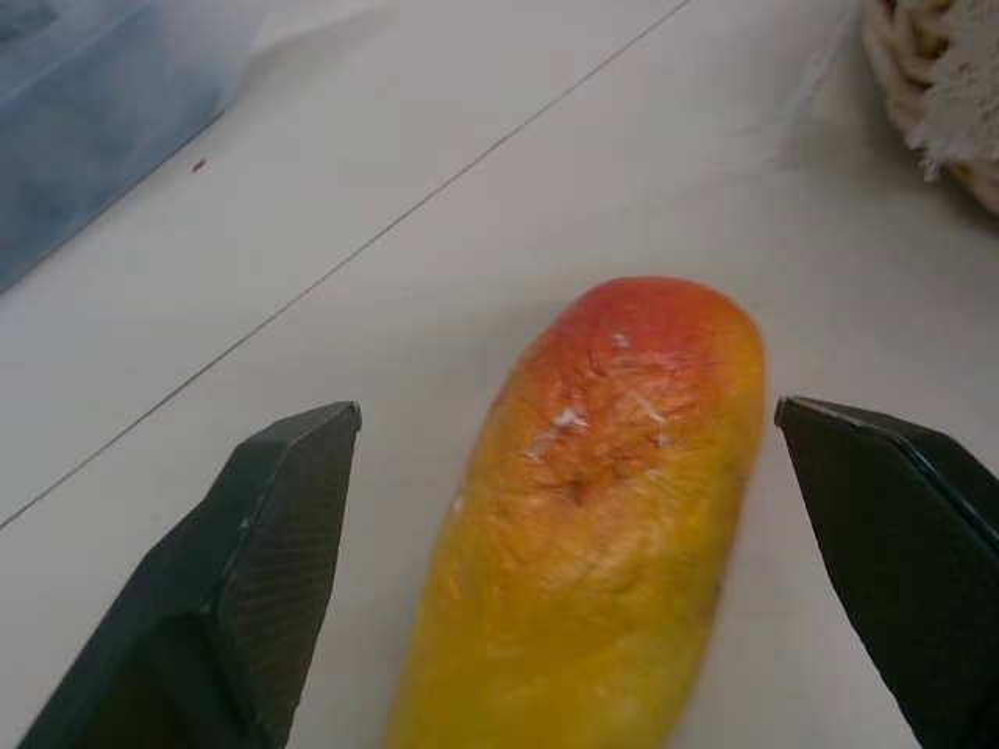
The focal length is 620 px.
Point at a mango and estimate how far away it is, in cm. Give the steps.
Pixel: (601, 517)
Endpoints: (459, 493), (726, 565)
Size in pixels = √((726 - 459)² + (565 - 493)²) = 277 px
Physical size ≈ 4.9 cm
Distance = focal length · physical size / size in pixels = 620 · 4.9 / 277 = 11.0 cm
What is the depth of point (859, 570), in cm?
7.9
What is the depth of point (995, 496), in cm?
6.4
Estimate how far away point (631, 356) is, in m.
0.116
